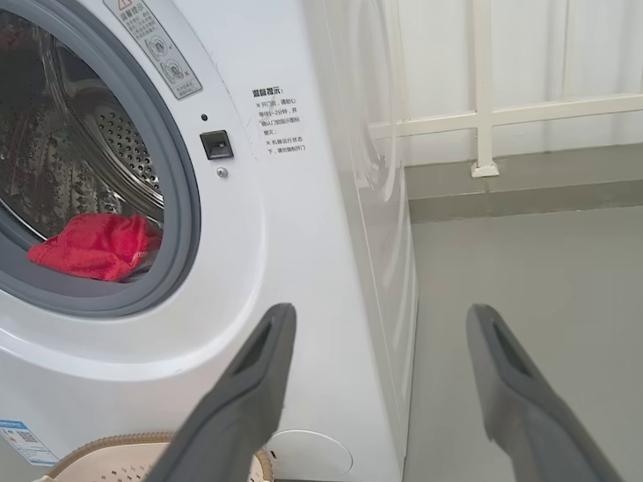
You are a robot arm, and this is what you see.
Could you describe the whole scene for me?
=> A white front-loading washing machine stands on a plain grey floor, with a red cloth resting at the opening of its drum. Part of a light-coloured basket sits in front of it, and a white railing runs along a low ledge behind. Two grey gripper fingers reach in from the bottom of the view.
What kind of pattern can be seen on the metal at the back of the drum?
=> The metal is dotted with many small round holes.
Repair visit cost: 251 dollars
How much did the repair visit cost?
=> The repair visit cost 251 dollars.
Estimate, in the real 3D scene, the distance from the spot at pixel column 271, row 38 to the spot at pixel column 192, row 161. (in millimetres) No need to be exact. Return JSON.
=> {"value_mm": 127}
Tell me the distance from the viewpoint to the white railing at column 599, row 105. (in millimetres) No need to be exact. Return JSON.
=> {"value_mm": 1103}
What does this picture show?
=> It shows a gripper's view of a white washing machine with a red cloth in its open drum, next to an empty stretch of grey floor.
